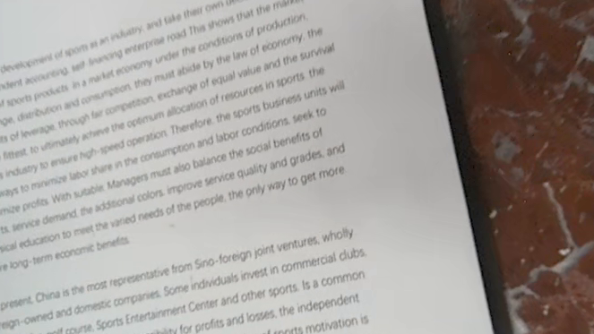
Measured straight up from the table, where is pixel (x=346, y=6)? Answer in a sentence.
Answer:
Pixel (x=346, y=6) is 0.0 inches above the table.
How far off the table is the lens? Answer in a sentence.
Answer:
The camera is 7.8 inches above the table.
